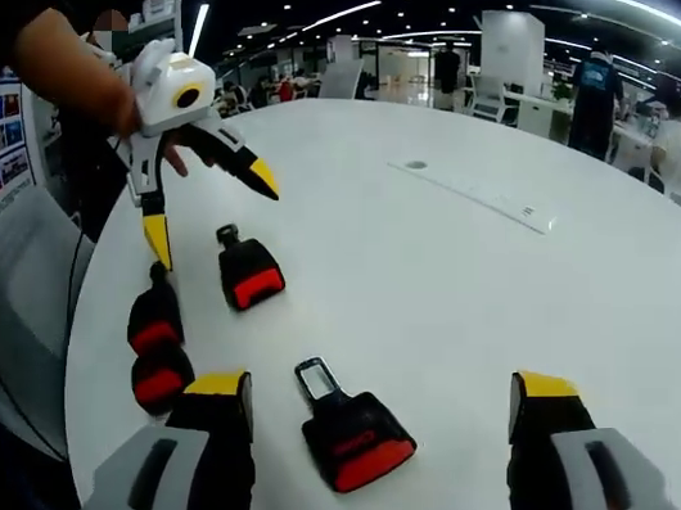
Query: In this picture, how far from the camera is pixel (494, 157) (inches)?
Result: Its depth is about 20.2 in.
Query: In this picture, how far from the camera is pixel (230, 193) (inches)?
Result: Its depth is about 18.1 in.
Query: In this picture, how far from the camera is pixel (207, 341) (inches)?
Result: Its depth is about 8.2 in.
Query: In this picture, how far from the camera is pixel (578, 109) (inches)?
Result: Its depth is about 51.5 in.
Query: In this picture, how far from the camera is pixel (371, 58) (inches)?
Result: Its depth is about 204.1 in.
